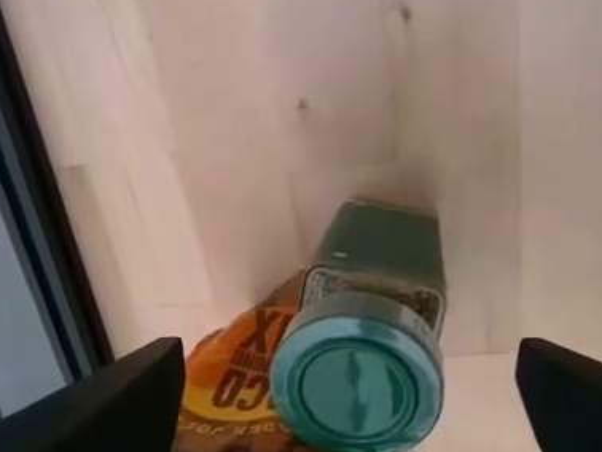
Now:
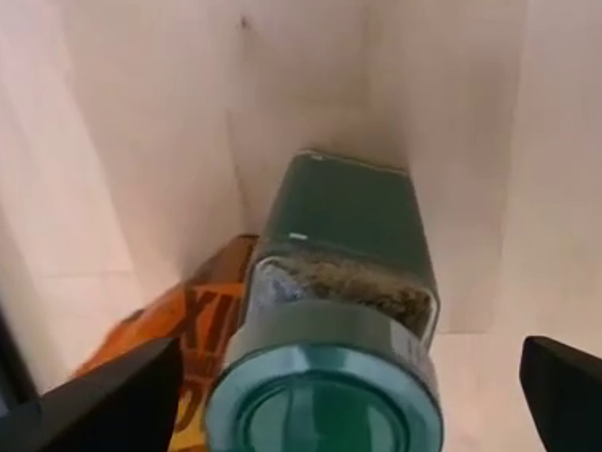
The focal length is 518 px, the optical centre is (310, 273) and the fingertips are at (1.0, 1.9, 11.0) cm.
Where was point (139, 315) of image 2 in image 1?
[218, 332]
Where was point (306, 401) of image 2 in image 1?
[342, 360]
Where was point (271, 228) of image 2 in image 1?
[320, 250]
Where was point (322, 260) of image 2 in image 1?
[356, 269]
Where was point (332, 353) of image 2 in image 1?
[359, 324]
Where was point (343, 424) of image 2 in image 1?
[369, 379]
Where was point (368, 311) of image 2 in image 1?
[387, 299]
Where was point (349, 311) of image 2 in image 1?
[373, 298]
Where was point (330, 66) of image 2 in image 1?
[368, 133]
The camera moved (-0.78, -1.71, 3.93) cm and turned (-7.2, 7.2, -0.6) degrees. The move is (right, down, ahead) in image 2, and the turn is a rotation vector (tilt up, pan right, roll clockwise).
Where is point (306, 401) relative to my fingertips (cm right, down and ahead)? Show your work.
Same point in image 1: (342, 360)
Lens distortion: small
Without the rotation = (342, 360) rotated by (7.2, -7.2, 0.6) degrees = (276, 294)
Parallax in y = 294 - 401 = -107 px
Pixels from centre = 294 - 273 = 21 px
Depth = (focal length * move down - pixels from centre * move ahead) / parallax = (518 * (-1.71) - 21 * 3.93) / (-107) = (-885.78 - 82.53) / (-107) = -968.31 / (-107) = 9.0 cm
Right of the camera = (x - centre x) * depth / focal length = (306 - 310) * 9.0 / 518 = -0.1 cm
Down from the camera = (y - centre y) * depth / focal length = (401 - 273) * 9.0 / 518 = 2.2 cm
Offset = (right, down, depth) - fingertips = (-0.1, 2.2, 9.0) - (1.0, 1.9, 11.0) = (-1.1, 0.3, -2.0) cm
Would the fingertips close on that exact spot? yes
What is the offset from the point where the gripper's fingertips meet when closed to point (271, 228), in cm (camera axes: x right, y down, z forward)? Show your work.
Same point in image 1: (320, 250)
Lens distortion: small
Without the rotation = (320, 250) rotated by (7.2, -7.2, 0.6) degrees = (255, 183)
Parallax in y = 183 - 228 = -45 px
Pixels from centre = 183 - 273 = -90 px
Depth = (focal length * move down - pixels from centre * move ahead) / parallax = (518 * (-1.71) - (-90) * 3.93) / (-45) = (-885.78 - (-353.7)) / (-45) = -532.08 / (-45) = 11.8 cm
Right of the camera = (x - centre x) * depth / focal length = (271 - 310) * 11.8 / 518 = -0.9 cm
Down from the camera = (y - centre y) * depth / focal length = (228 - 273) * 11.8 / 518 = -1.0 cm
Offset = (right, down, depth) - fingertips = (-0.9, -1.0, 11.8) - (1.0, 1.9, 11.0) = (-1.9, -2.9, 0.8) cm
Would the fingertips close on that exact spot? no
